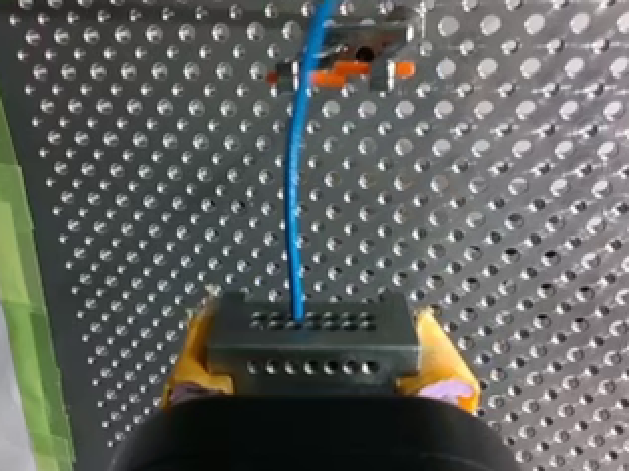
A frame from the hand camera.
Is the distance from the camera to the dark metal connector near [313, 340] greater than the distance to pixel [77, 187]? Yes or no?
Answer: No
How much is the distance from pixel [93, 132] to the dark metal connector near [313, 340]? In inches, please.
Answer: Approximately 11.8 in
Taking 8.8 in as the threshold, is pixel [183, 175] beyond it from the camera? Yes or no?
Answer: Yes
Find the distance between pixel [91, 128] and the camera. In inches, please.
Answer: Approximately 14.4 in
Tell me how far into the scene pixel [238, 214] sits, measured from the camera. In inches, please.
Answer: Approximately 14.4 in
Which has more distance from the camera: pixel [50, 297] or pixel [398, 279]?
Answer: Pixel [50, 297]
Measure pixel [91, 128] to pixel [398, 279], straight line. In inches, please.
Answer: Approximately 8.3 in
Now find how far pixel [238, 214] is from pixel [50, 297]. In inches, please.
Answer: Approximately 6.7 in
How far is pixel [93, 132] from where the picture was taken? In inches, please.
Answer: Approximately 14.5 in
